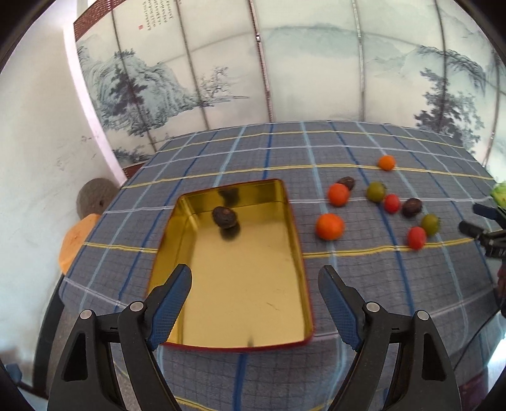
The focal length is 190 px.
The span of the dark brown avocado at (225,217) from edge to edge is 0.036 meters.
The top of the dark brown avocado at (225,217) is 0.032 meters above the table.
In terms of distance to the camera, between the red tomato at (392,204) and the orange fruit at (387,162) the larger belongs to the orange fruit.
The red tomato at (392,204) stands 0.026 meters high.
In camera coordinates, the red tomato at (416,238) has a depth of 0.198 meters.
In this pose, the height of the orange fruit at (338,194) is 0.030 meters.
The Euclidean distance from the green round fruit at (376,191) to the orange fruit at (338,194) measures 0.071 meters.
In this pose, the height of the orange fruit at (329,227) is 0.030 meters.
